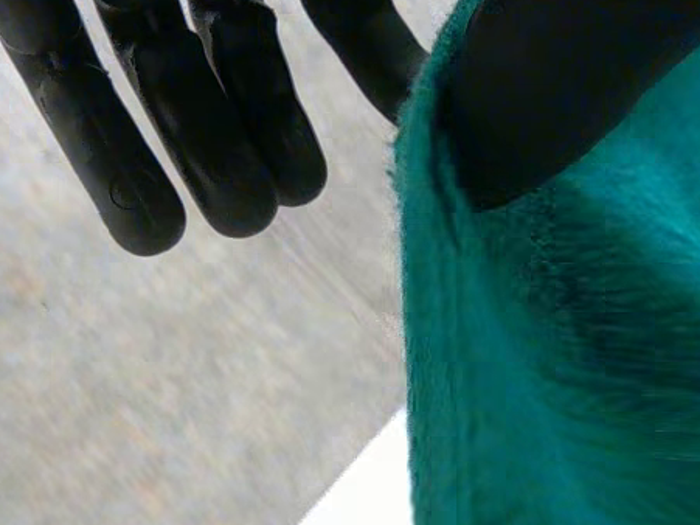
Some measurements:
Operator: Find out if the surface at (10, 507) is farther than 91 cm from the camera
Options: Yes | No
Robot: No
